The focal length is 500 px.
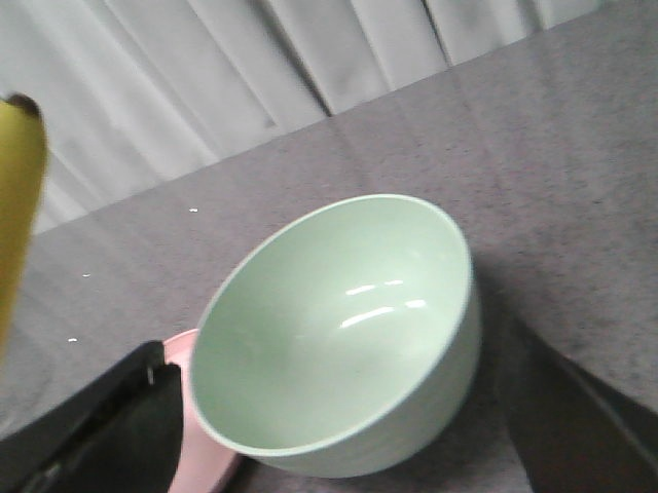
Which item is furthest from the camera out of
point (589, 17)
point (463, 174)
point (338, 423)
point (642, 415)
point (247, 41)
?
point (247, 41)

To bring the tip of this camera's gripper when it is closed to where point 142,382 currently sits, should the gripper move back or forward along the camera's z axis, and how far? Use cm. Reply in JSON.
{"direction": "back", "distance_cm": 2.1}

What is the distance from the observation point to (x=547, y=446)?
92 millimetres

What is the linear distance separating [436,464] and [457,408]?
4.9 cm

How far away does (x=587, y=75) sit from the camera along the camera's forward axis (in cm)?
54.1

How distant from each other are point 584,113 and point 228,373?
1.341 ft

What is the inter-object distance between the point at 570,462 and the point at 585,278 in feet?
1.005

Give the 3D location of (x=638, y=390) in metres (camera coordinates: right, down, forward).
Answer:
(0.175, 0.088, 0.286)

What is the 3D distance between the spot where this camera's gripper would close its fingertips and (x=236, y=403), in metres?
0.246

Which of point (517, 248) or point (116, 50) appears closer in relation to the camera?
point (517, 248)

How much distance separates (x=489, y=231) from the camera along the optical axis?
43.7cm

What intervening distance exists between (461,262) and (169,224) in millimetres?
583

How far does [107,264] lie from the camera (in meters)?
0.789

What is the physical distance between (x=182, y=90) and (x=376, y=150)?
355mm

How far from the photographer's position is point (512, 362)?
106 mm

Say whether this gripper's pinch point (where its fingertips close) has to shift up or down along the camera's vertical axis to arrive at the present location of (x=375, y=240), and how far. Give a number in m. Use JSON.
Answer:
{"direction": "up", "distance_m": 0.027}

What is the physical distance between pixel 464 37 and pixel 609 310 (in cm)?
47.5

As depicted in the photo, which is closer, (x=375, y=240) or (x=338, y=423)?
(x=338, y=423)

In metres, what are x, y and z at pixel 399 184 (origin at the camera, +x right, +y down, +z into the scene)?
(0.081, -0.056, 0.560)

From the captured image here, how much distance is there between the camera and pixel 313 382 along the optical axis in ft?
1.267

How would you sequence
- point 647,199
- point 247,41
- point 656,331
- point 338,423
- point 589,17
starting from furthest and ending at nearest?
point 247,41, point 589,17, point 647,199, point 338,423, point 656,331

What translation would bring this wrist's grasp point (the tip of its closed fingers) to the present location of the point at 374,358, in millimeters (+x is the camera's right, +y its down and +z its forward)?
(34, 62, 266)

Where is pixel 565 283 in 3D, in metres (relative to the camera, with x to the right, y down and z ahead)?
(0.170, 0.035, 0.361)

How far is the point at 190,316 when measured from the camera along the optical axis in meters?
0.566

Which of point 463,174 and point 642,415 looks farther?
point 463,174

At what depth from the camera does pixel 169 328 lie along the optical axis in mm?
569

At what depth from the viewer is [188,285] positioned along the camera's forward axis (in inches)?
24.46
